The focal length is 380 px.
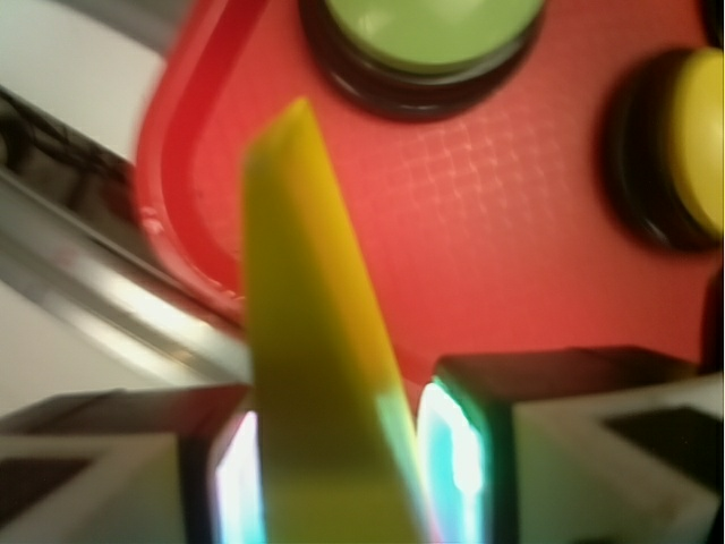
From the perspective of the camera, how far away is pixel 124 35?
13.7cm

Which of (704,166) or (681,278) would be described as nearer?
(704,166)

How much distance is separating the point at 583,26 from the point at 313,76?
0.354ft

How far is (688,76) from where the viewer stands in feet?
0.340

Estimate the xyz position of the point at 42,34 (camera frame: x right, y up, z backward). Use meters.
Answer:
(-0.125, 0.100, -0.136)

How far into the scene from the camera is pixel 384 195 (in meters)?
0.146

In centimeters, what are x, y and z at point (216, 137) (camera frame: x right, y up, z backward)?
(-4.9, 5.4, -14.2)

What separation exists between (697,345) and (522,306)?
0.089 metres

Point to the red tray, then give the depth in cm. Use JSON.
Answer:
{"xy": [477, 237], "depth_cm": 14.9}

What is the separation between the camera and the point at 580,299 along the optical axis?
15.2cm

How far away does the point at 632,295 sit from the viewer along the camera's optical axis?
0.151 metres

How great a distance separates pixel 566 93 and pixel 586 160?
27 mm

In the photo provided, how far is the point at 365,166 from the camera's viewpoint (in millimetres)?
145

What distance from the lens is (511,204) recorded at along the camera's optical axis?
0.481 ft

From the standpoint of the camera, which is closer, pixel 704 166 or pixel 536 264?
pixel 704 166

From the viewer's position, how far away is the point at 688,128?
0.345 feet

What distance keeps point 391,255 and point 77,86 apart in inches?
5.65
